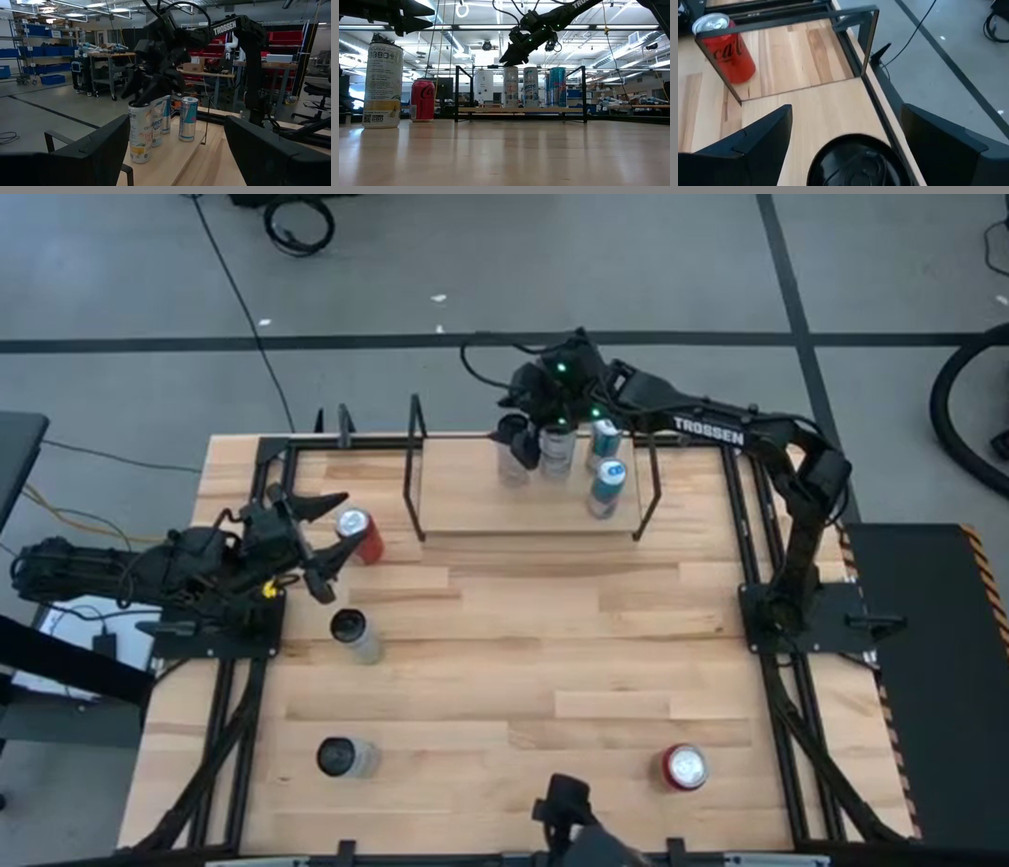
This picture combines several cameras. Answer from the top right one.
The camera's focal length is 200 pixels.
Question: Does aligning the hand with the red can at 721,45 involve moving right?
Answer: no

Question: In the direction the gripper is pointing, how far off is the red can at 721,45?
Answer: around 8.1 inches

